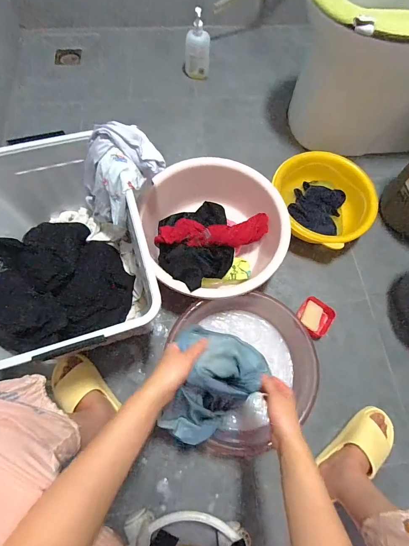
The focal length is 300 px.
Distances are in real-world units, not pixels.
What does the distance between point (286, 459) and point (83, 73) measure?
138.4 centimetres

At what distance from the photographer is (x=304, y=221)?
928mm

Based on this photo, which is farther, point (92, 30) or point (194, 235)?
point (92, 30)

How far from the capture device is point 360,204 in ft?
2.84

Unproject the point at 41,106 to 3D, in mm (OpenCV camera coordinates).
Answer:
(-570, -585, 1062)

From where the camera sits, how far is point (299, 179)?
943 millimetres

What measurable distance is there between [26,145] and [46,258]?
0.25 m

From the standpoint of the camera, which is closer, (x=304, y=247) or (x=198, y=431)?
(x=198, y=431)

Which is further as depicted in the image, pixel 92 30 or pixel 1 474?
pixel 92 30

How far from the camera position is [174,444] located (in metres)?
0.70

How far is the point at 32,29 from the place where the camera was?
1052 mm

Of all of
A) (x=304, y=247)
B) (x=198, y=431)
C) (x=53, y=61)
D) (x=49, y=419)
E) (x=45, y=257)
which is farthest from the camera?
(x=53, y=61)

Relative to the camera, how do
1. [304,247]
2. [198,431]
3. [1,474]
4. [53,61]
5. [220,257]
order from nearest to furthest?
[1,474] < [198,431] < [220,257] < [304,247] < [53,61]

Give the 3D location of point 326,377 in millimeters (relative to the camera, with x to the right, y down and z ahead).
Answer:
(323, 276, 791)

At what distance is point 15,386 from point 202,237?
1.686 feet

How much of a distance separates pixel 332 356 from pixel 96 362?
0.61 meters

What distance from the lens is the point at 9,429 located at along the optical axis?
14.44 inches

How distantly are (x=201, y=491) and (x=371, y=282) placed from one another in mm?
704

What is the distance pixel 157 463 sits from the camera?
0.69 m

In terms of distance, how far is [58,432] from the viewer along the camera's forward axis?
0.46 meters

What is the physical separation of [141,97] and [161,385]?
1.15 meters

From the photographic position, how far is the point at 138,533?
59.2 cm

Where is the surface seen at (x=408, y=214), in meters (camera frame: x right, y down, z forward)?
(0.573, -0.163, 0.827)
